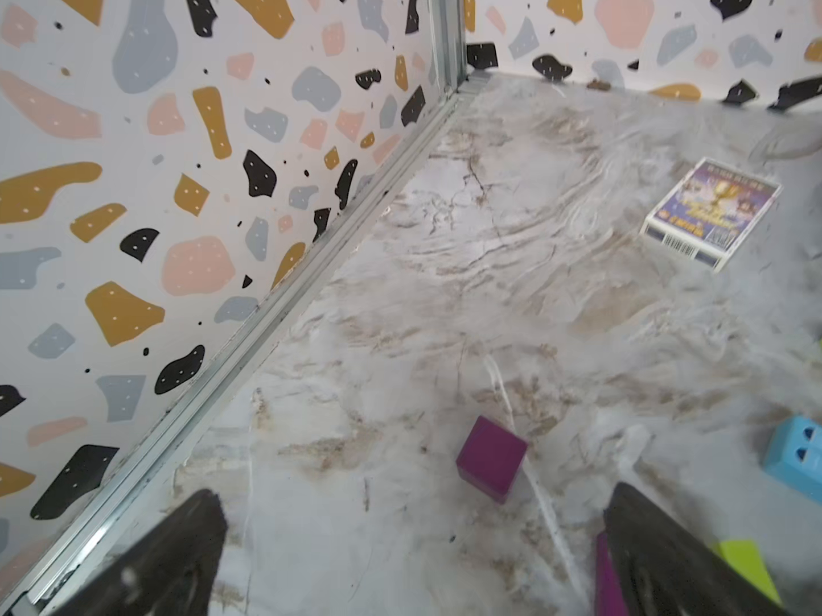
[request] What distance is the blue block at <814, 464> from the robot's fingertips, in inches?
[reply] 8.8
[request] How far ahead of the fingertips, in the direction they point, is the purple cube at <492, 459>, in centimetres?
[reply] 8.1
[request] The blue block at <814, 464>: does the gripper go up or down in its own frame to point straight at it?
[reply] down
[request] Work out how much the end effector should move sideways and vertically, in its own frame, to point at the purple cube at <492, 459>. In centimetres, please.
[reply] right 4.2, down 8.0
